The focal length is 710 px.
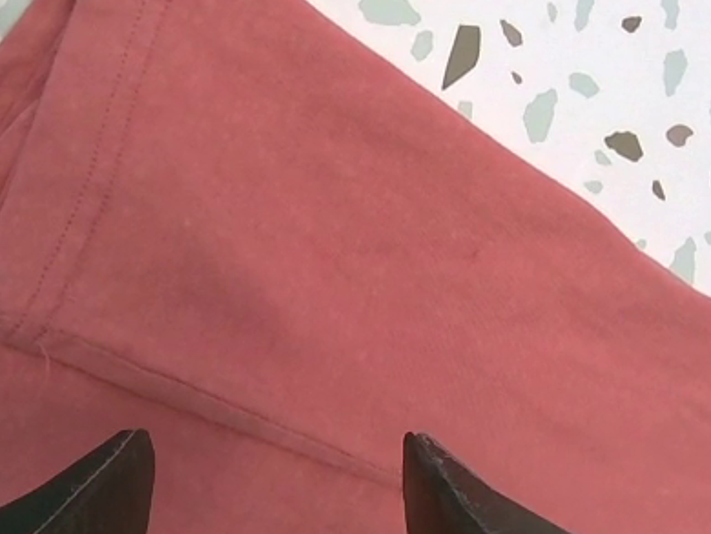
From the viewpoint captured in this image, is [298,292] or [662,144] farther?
[662,144]

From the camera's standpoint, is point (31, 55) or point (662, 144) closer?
point (31, 55)

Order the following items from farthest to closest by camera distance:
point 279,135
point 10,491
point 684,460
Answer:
point 684,460, point 279,135, point 10,491

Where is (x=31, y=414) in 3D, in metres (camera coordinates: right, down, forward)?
(-0.090, 0.041, 0.189)

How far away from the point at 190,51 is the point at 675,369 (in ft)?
0.721

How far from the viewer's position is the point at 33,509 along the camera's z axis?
95 mm

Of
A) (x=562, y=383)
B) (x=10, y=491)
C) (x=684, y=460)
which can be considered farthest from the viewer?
(x=684, y=460)

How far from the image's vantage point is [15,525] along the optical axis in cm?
8.8

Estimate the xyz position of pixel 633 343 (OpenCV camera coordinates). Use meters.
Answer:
(0.108, 0.030, 0.282)

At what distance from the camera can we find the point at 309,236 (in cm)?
22.9

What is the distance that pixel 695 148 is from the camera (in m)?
0.303

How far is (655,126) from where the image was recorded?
294 millimetres

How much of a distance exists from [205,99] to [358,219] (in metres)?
0.061

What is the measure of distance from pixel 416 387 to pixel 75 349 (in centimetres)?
11.2

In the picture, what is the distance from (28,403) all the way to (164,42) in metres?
0.110

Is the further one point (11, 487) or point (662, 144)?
point (662, 144)

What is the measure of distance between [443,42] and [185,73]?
0.093 metres

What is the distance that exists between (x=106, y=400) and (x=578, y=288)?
0.174m

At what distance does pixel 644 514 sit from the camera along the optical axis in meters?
0.282

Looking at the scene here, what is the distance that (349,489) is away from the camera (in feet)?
0.754

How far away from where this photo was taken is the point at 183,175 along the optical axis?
0.692 feet

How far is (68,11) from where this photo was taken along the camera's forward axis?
201 mm

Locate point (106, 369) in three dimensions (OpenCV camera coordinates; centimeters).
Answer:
(-7.1, 2.9, 19.7)
